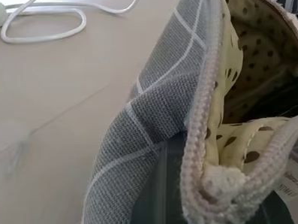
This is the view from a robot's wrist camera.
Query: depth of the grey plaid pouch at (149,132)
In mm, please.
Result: approx. 94 mm
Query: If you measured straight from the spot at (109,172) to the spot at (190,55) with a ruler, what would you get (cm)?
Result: approx. 4.8 cm
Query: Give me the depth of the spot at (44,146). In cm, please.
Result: approx. 23.9 cm
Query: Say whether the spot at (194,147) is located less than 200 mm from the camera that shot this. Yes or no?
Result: yes
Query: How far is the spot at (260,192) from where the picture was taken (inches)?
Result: approx. 2.3 in
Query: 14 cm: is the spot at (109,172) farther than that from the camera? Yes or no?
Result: no
